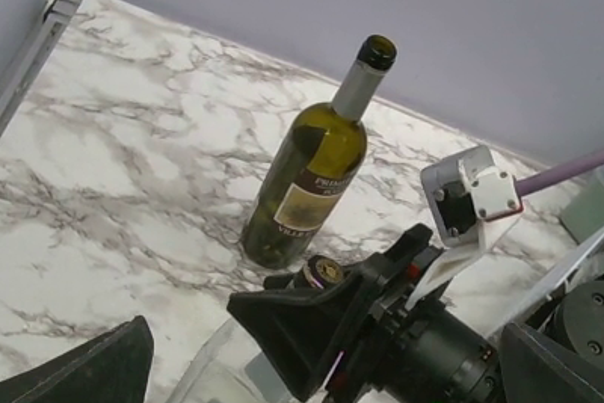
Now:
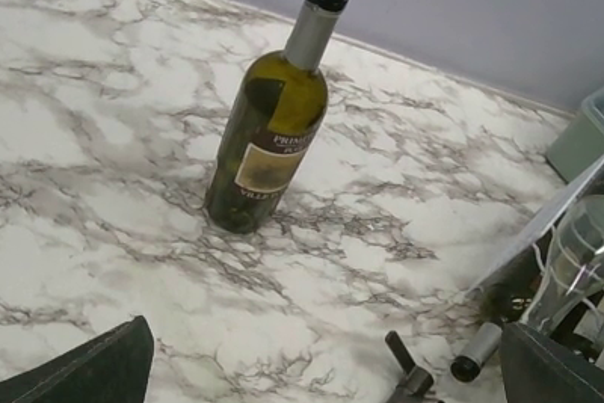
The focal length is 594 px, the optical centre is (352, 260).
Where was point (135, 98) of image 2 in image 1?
[182, 139]
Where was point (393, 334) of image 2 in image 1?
hidden
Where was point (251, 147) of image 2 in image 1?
[293, 187]
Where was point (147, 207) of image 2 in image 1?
[187, 238]
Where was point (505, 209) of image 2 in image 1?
[519, 264]
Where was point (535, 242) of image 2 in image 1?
[549, 293]
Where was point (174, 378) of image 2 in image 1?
[202, 399]
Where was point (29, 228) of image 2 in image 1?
[79, 250]
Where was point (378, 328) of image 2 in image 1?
hidden
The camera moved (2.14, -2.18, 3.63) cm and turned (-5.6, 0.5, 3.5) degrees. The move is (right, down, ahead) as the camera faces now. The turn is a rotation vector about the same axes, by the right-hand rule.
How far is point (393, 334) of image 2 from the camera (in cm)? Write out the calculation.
Match in image 1: hidden, so can't triangulate
Estimated depth: about 58.8 cm
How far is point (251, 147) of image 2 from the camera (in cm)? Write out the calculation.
Match in image 1: (293, 187)
Lens distortion: small
Without the rotation = (293, 187) rotated by (5.6, -0.5, -3.5) degrees = (281, 131)
Parallax in x = 281 - 251 = 30 px
Pixels from centre = 281 - 352 = -71 px
Depth = (focal length * move right - pixels from centre * move ahead) / parallax = (594 * 2.14 - (-71) * 3.63) / 30 = (1271.16 - (-257.73)) / 30 = 1528.89 / 30 = 51.0 cm
